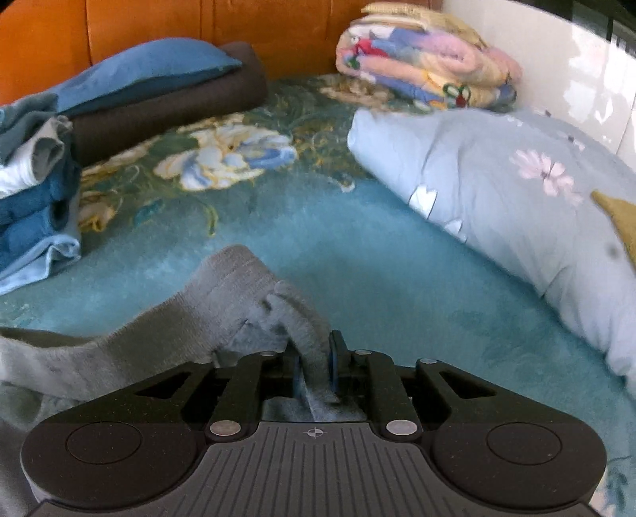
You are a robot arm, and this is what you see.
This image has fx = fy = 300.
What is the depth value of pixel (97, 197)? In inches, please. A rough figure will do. 12in.
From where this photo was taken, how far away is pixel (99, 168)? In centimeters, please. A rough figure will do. 35cm.
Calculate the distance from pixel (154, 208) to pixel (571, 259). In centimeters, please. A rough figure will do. 41cm.
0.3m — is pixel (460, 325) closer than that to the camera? Yes.
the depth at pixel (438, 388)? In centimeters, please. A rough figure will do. 7cm.
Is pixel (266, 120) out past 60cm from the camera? No.
